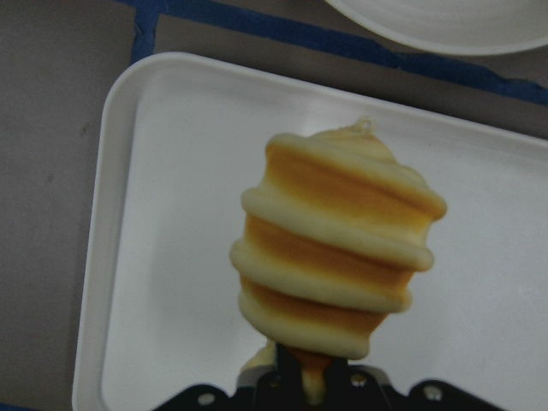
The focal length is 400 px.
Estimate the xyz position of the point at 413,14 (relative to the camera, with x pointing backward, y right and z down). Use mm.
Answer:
(-168, 57, -80)

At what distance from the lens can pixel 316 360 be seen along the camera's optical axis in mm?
113

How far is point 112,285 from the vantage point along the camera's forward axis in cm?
20.6

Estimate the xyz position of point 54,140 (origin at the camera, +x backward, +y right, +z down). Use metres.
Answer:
(-0.191, -0.109, -0.030)

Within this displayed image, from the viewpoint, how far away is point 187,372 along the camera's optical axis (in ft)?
0.718

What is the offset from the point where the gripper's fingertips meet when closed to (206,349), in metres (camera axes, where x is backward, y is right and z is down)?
(-0.055, -0.050, 0.020)

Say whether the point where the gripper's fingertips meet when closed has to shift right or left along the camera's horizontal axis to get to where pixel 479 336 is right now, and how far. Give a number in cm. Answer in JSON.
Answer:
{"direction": "right", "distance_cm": 9.6}

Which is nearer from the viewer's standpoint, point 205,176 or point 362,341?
point 362,341

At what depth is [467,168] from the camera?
0.620ft

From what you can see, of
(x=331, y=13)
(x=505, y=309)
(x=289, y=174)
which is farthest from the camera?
(x=505, y=309)

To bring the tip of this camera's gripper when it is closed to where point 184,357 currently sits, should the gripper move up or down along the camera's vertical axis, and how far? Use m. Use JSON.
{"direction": "down", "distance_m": 0.025}

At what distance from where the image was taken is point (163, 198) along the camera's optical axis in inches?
7.65

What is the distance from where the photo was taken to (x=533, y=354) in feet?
0.698

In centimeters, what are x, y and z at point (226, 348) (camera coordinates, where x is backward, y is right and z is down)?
(-21.5, -2.9, 7.9)

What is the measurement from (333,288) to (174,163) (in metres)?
0.114

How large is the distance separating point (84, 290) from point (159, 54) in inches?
4.66

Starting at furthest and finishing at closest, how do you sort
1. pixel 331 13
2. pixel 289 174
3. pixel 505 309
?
pixel 505 309
pixel 331 13
pixel 289 174

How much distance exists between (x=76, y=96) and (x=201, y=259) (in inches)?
3.87

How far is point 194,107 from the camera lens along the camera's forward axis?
0.183m

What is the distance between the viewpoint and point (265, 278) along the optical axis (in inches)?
4.18

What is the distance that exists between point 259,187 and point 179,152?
89 mm

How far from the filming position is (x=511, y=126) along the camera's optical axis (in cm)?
18.7

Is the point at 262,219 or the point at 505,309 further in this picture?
the point at 505,309

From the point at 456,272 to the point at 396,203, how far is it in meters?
0.117

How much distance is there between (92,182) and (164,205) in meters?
0.038

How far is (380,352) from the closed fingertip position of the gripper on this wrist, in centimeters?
7.3

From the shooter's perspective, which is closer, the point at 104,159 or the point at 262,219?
the point at 262,219
